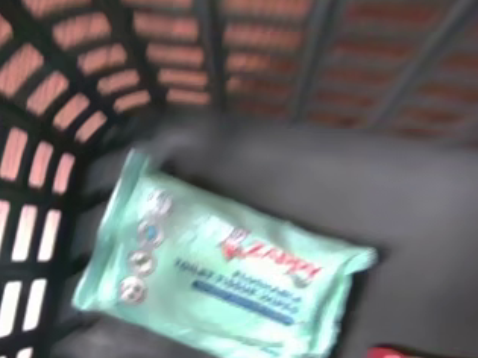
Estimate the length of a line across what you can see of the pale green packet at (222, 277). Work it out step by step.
Actual span ≈ 12.4 cm
Edges: (100, 226), (337, 325)
Apparent span = √((337 − 100)² + (325 − 226)²) = 257 px
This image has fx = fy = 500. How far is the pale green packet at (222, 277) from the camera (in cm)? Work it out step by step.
Depth = focal length × actual span / apparent span = 500 × 12.4 / 257 = 24.1 cm
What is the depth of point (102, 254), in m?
0.250
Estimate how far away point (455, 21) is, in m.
0.137
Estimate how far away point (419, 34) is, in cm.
14.7
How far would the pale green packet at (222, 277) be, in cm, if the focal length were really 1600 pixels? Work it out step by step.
Depth = focal length × actual span / apparent span = 1600 × 12.4 / 257 = 77.2 cm
